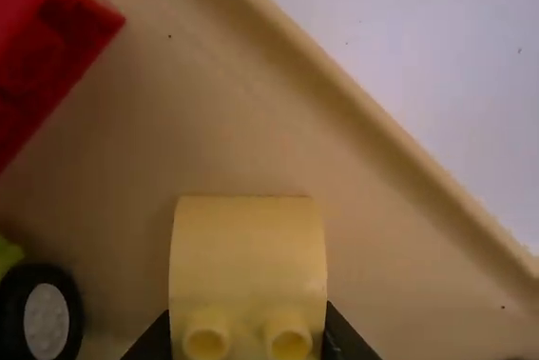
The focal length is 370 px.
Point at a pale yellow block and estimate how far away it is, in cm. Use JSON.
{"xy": [248, 273], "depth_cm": 7.6}
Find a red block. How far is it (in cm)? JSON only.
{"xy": [20, 26], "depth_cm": 5.3}
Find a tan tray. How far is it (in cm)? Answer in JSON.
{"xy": [212, 97], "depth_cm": 8.3}
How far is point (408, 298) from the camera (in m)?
0.096
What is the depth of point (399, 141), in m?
0.086
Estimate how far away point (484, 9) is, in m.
0.080
